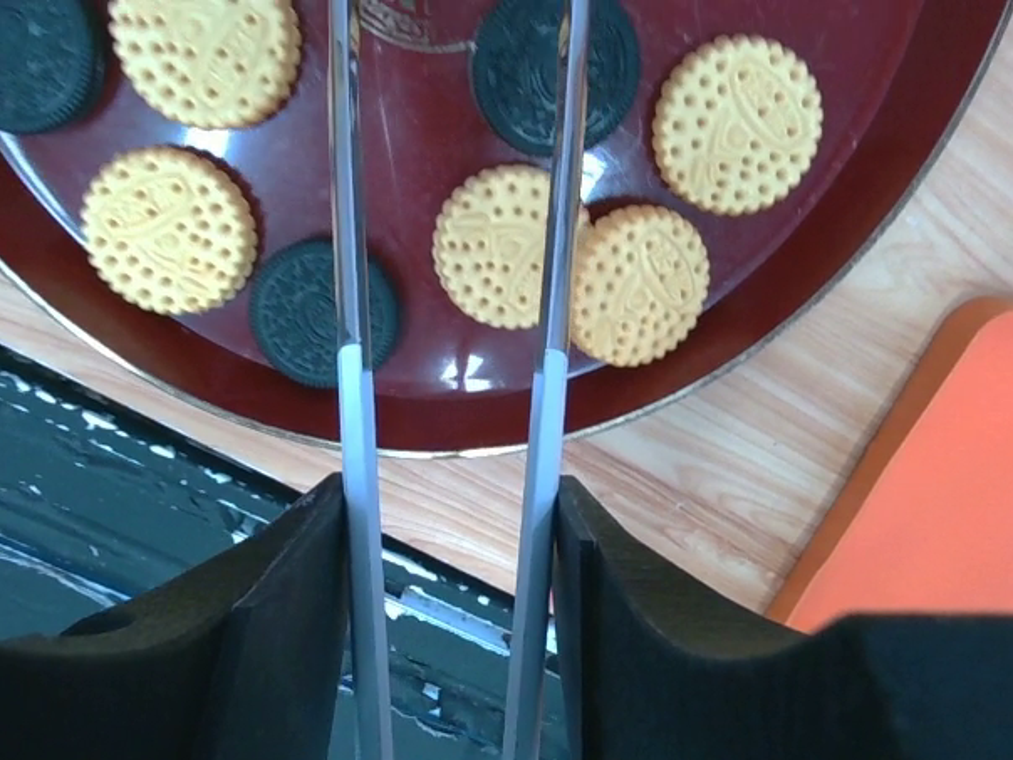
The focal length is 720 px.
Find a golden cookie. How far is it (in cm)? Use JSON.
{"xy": [738, 116], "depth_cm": 20.3}
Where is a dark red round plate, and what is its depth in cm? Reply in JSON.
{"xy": [891, 51], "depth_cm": 20.8}
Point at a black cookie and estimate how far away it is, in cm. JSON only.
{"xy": [12, 51], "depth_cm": 18.6}
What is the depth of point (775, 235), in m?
0.227
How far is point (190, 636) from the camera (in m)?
0.068
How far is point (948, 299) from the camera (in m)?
0.242
